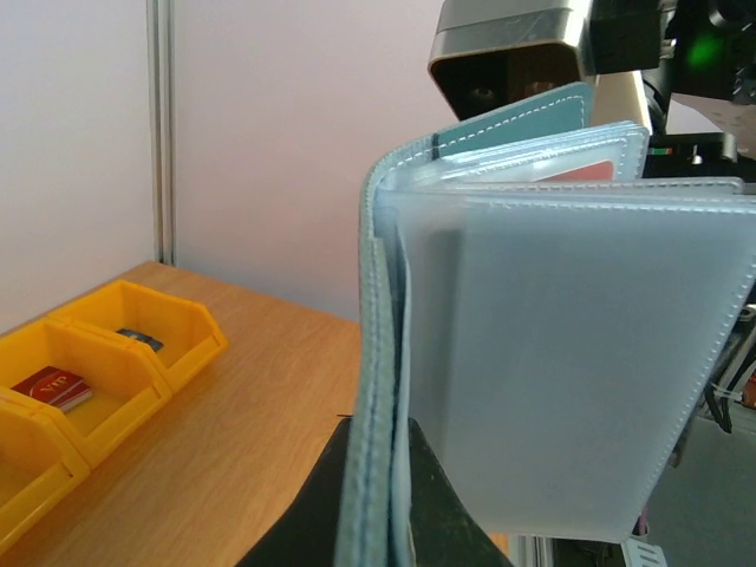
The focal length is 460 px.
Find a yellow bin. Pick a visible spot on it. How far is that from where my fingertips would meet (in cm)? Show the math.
Where the fingertips would meet: pixel (377, 443), depth ≈ 9.5 cm
Yellow bin: pixel (182, 324), depth ≈ 64.8 cm
Forward = object depth − fingertip depth = 64.8 − 9.5 = 55.3 cm
Right of the fingertips ≈ -27.0 cm
Down from the fingertips ≈ 2.8 cm
Straight-line distance = √(forward² + right² + down²) = √(55.3² + (-27.0)² + 2.8²) = 61.6 cm
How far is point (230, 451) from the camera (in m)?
0.522
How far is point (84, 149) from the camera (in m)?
0.683
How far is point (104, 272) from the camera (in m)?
0.796
